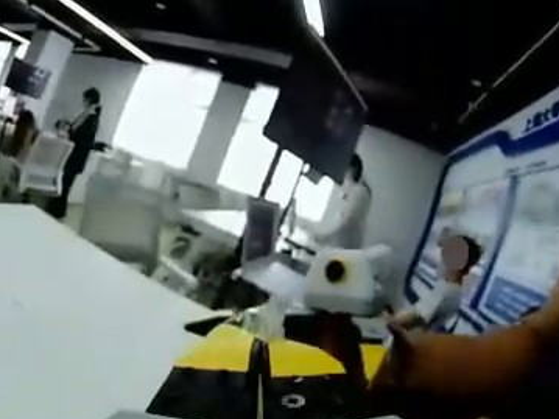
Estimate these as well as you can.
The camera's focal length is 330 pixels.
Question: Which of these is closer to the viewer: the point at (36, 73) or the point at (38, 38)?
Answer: the point at (36, 73)

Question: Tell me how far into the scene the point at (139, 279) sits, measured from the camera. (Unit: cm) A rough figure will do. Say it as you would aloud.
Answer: ninety centimetres

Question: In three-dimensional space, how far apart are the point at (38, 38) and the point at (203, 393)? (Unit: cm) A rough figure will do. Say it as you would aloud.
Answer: six hundred eighty-six centimetres

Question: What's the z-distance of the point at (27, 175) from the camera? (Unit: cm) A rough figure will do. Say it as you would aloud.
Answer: two hundred twenty-two centimetres

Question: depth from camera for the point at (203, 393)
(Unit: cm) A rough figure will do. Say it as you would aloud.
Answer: seven centimetres

